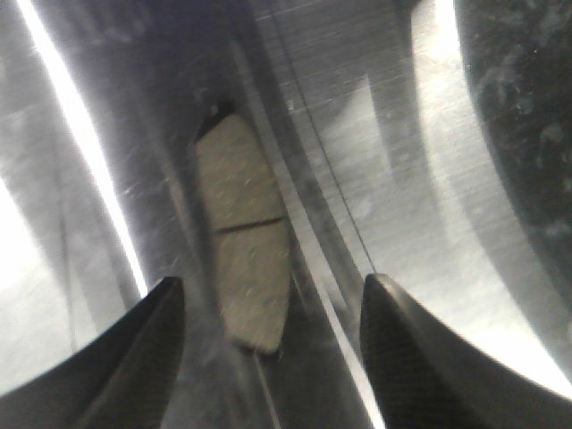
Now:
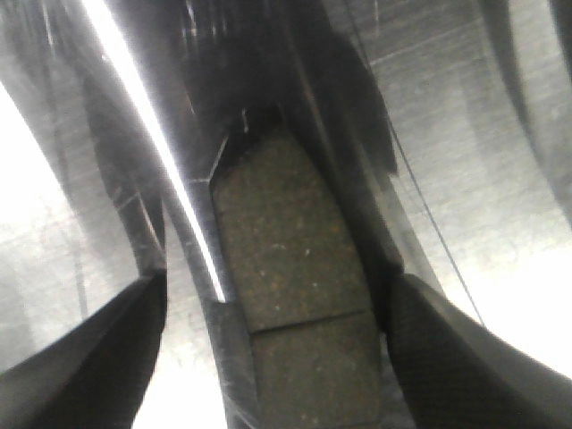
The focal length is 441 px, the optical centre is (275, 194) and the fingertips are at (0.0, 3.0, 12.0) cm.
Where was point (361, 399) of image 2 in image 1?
[278, 273]
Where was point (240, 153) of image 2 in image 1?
[211, 124]
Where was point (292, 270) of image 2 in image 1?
[238, 192]
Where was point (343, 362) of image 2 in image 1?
[267, 250]
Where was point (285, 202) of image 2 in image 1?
[235, 151]
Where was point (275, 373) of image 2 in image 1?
[227, 257]
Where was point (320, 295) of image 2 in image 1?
[254, 208]
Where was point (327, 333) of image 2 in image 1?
[258, 233]
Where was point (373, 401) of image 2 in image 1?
[286, 275]
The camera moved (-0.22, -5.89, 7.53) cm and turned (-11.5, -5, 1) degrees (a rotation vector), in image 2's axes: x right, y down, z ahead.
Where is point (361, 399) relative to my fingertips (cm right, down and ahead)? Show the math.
Match in image 1: (278, 273)
Lens distortion: small
With the camera's turn undone = (278, 273) rotated by (11.5, 5, -1) degrees = (317, 183)
Parallax in y = 183 - 399 = -216 px
Pixels from centre = 183 - 194 = -11 px
Depth = (focal length × move down - pixels from centre × move ahead) / parallax = (441 × (-5.89) - (-11) × 7.53) / (-216) = (-2597.49 - (-82.83)) / (-216) = -2514.66 / (-216) = 11.6 cm
Right of the camera = (x - centre x) × depth / focal length = (361 - 275) × 11.6 / 441 = 2.3 cm
Down from the camera = (y - centre y) × depth / focal length = (399 - 194) × 11.6 / 441 = 5.4 cm
From the fingertips = (right, down, depth) - fingertips = (2.3, 5.4, 11.6) - (0.0, 3.0, 12.0) = (2.3, 2.4, -0.4) cm
Between the fingers? no
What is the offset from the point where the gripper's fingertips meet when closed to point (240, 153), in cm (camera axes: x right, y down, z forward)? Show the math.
Match in image 1: (211, 124)
Lens distortion: small
With the camera's turn undone = (211, 124) rotated by (11.5, 5, -1) degrees = (246, 31)
Parallax in y = 31 - 153 = -122 px
Pixels from centre = 31 - 194 = -163 px
Depth = (focal length × move down - pixels from centre × move ahead) / parallax = (441 × (-5.89) - (-163) × 7.53) / (-122) = (-2597.49 - (-1227.39)) / (-122) = -1370.1 / (-122) = 11.2 cm
Right of the camera = (x - centre x) × depth / focal length = (240 - 275) × 11.2 / 441 = -0.9 cm
Down from the camera = (y - centre y) × depth / focal length = (153 - 194) × 11.2 / 441 = -1.0 cm
From the fingertips = (right, down, depth) - fingertips = (-0.9, -1.0, 11.2) - (0.0, 3.0, 12.0) = (-0.9, -4.0, -0.8) cm
Between the fingers? no
